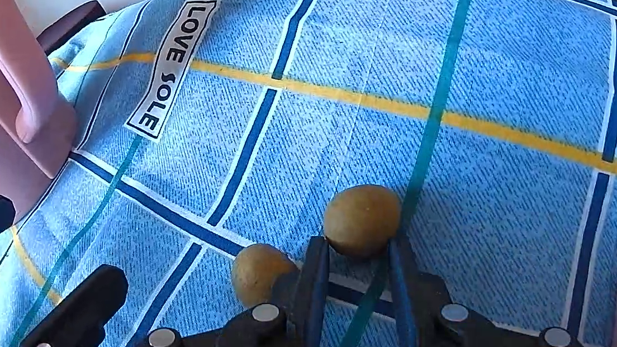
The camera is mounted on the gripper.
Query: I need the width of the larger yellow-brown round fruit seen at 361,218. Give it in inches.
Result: approx. 1.1 in
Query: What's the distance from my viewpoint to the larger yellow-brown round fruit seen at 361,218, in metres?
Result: approx. 0.115 m
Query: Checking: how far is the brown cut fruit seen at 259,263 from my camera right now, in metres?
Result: approx. 0.107 m
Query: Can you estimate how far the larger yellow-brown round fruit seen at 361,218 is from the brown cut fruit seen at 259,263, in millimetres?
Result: approx. 38 mm
